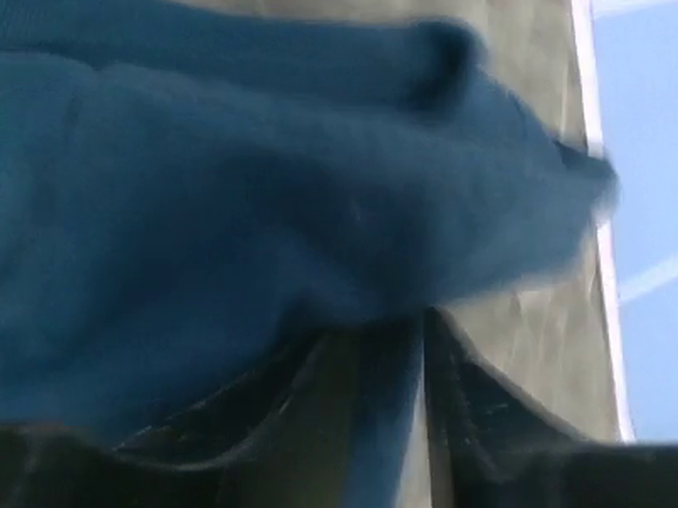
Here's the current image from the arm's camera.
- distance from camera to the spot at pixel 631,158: 17.9 cm
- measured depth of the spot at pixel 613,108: 17.3 cm
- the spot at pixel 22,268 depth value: 11.6 cm
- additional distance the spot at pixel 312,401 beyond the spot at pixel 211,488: 4.6 cm
